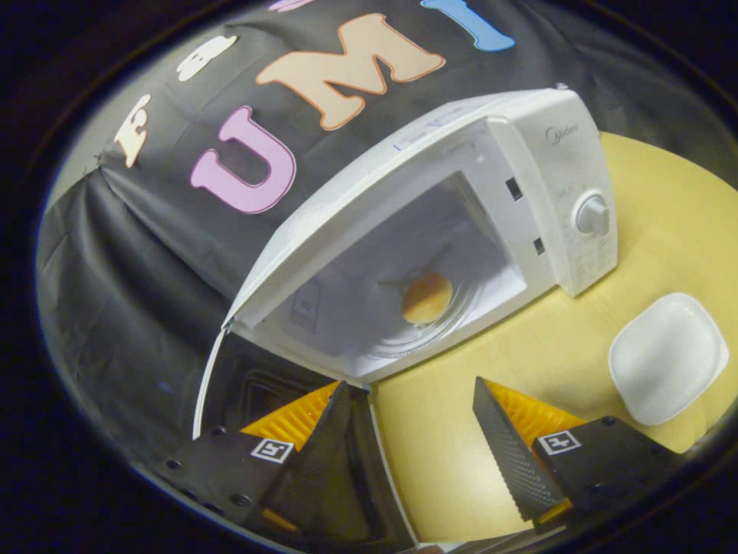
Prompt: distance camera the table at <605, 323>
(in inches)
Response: 7.0 in

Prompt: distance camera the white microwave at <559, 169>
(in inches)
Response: 4.9 in

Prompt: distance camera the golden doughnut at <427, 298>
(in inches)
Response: 13.5 in

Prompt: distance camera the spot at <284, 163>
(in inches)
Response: 20.3 in

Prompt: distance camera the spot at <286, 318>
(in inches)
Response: 13.3 in

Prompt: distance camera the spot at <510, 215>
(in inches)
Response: 7.5 in

